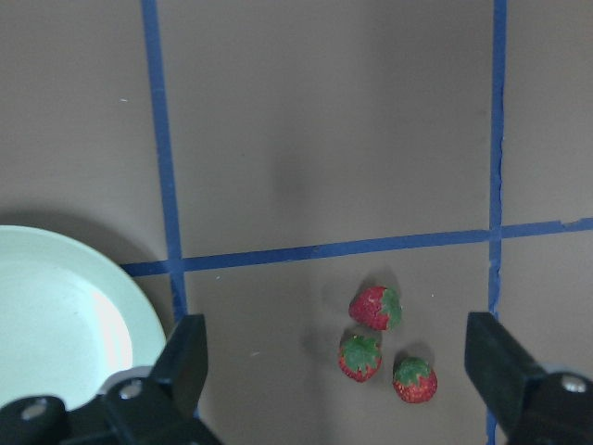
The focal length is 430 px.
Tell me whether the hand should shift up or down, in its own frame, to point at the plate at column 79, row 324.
down

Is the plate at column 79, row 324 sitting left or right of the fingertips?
left

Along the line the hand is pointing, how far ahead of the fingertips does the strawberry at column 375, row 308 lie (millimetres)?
136 mm

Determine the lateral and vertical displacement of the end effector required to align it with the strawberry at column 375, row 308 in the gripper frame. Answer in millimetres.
right 35 mm, down 51 mm

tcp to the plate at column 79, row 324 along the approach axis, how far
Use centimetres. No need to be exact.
13 cm

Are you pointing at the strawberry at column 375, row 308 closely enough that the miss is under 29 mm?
no

